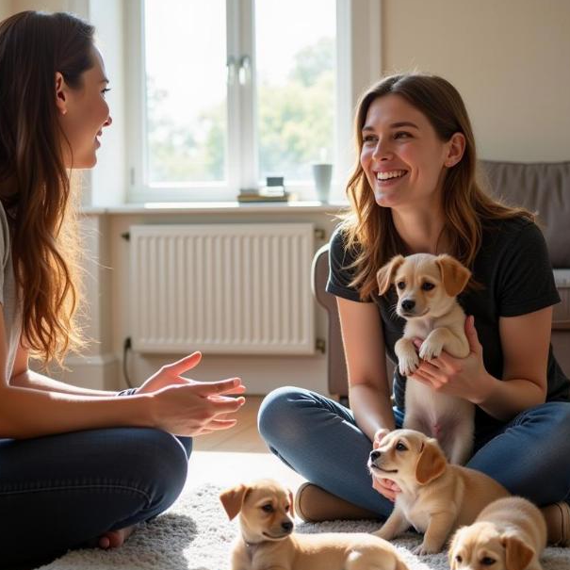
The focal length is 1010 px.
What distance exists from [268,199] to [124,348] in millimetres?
990

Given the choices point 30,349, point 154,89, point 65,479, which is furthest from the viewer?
point 154,89

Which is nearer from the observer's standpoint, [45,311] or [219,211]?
[45,311]

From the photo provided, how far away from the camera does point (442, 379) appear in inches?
77.5

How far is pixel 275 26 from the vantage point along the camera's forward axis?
16.0ft

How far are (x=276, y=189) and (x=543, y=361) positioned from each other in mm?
2687

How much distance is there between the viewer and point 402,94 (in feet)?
6.94

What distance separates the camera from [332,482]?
2.16 meters

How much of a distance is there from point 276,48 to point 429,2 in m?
0.78

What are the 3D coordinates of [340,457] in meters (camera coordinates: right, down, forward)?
(0.12, 0.36, 2.13)

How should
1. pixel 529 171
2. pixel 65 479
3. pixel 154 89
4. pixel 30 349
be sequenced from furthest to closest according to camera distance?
pixel 154 89 > pixel 529 171 > pixel 30 349 > pixel 65 479

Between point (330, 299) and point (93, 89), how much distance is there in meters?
1.71

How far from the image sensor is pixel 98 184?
15.4ft

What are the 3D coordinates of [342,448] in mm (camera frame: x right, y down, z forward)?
(121, 345, 2128)

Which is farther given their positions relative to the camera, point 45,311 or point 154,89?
point 154,89

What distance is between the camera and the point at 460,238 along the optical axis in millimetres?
2134

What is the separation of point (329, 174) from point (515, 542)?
3121mm

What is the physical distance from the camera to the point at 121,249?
4.80 metres

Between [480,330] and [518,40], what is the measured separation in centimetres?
270

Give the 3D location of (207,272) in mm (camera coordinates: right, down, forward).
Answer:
(-354, -56, 4632)

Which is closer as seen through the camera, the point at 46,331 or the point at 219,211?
the point at 46,331

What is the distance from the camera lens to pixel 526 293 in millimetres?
2071

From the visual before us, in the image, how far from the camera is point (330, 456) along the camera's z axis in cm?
214
